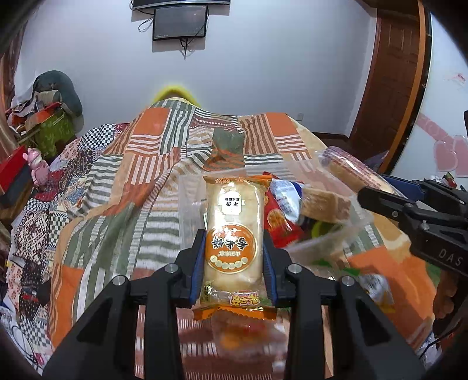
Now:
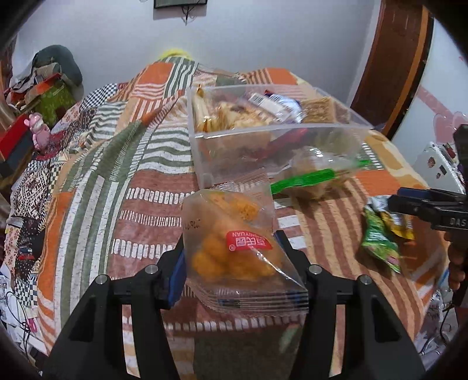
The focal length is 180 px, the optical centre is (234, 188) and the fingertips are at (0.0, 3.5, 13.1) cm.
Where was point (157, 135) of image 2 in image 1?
[152, 222]
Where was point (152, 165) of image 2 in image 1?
[149, 264]
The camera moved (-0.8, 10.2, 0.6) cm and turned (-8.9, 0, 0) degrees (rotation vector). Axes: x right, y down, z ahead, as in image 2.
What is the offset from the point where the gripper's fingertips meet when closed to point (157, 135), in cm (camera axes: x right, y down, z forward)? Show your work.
In image 1: (152, 222)
Lens distortion: too large to triangulate
Depth ≈ 27.4 cm
Right of the camera ≈ -12.9 cm
Down from the camera ≈ -8.9 cm
Offset = (right, down, depth) − fingertips = (-12.9, -8.9, 27.4) − (0.0, 3.5, 13.1) = (-12.9, -12.4, 14.3) cm
Would the fingertips close on that exact spot? no
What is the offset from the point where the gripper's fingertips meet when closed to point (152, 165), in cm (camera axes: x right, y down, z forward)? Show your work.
In image 1: (149, 264)
Lens distortion: too large to triangulate
Depth ≈ 22.5 cm
Right of the camera ≈ -11.2 cm
Down from the camera ≈ -3.2 cm
Offset = (right, down, depth) − fingertips = (-11.2, -3.2, 22.5) − (0.0, 3.5, 13.1) = (-11.2, -6.7, 9.4) cm
Would the fingertips close on that exact spot? no
